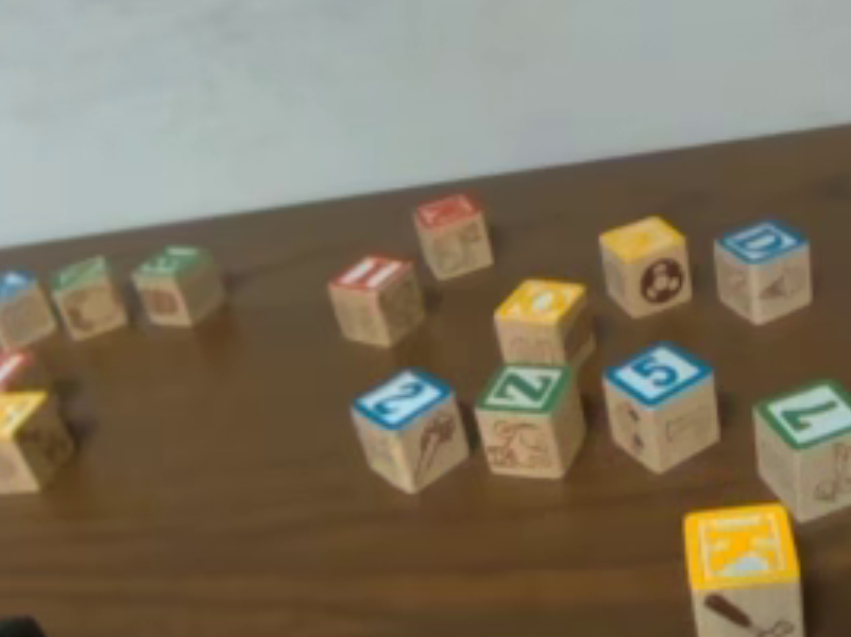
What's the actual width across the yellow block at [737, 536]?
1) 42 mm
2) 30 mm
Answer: 2) 30 mm
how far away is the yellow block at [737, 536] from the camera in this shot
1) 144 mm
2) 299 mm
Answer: 2) 299 mm
